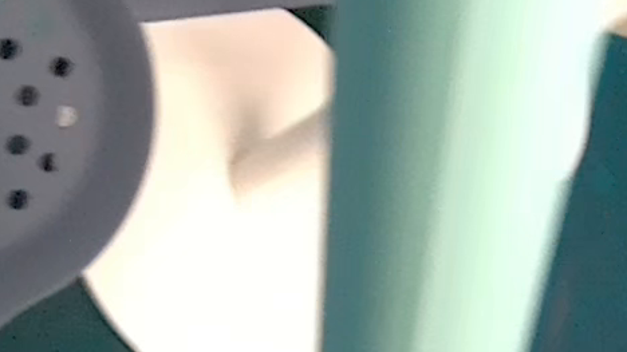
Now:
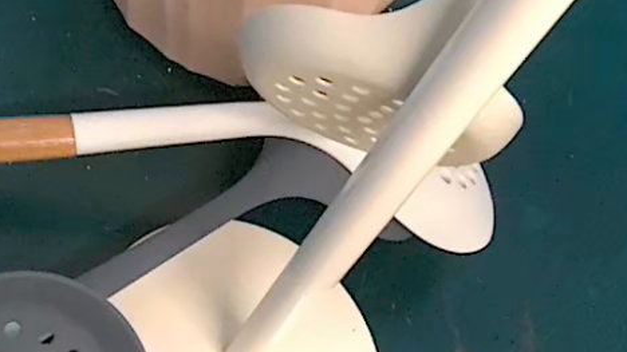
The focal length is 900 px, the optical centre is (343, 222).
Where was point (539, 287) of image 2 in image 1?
[585, 255]
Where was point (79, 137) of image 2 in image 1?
out of view
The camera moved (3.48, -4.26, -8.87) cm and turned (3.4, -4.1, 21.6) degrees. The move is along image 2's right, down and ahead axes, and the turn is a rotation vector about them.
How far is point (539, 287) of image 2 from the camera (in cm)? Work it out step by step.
In image 1: (585, 255)
Lens distortion: small
Corrected for the turn = (585, 255) rotated by (-3.4, 4.1, -21.6) degrees = (659, 203)
Disparity in x = 659 - 539 = 120 px
Pixels from centre = 659 - 343 = 316 px
Depth = (focal length * move right - pixels from centre * move ahead) / disparity = (900 * 3.48 - 316 * (-8.87)) / 120 = (3132 - (-2802.92)) / 120 = 5934.92 / 120 = 49.5 cm
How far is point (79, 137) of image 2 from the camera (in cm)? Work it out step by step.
In image 1: out of view, so can't triangulate
Depth ≈ 36.5 cm
